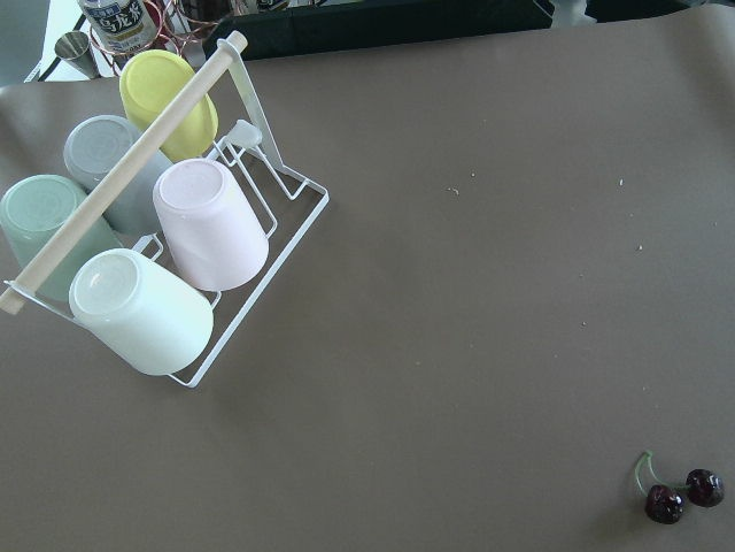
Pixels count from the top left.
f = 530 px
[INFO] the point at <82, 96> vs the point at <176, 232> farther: the point at <82, 96>
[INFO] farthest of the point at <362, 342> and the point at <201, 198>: the point at <362, 342>
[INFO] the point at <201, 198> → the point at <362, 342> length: 201 mm
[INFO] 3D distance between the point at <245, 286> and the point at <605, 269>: 342 mm
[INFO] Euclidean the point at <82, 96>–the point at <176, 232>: 340 mm
